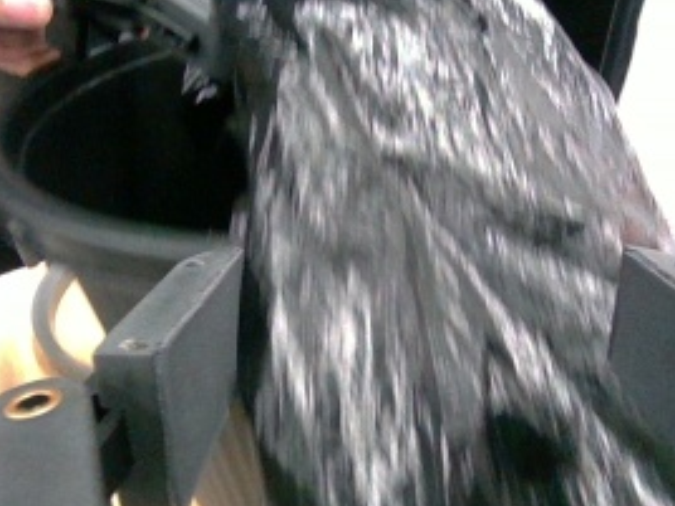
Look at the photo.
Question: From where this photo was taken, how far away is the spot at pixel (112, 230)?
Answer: 15 centimeters

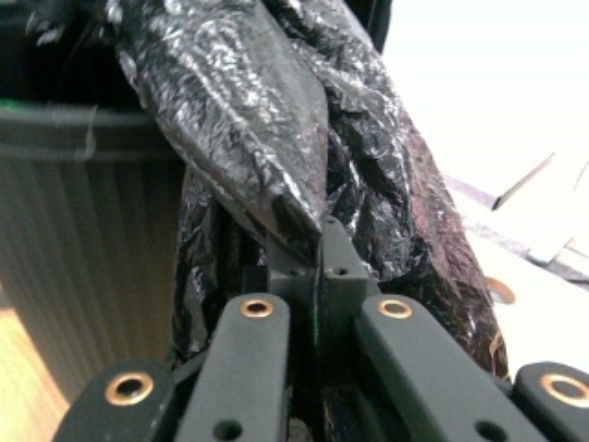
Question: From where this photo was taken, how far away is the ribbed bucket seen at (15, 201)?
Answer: 15 centimeters

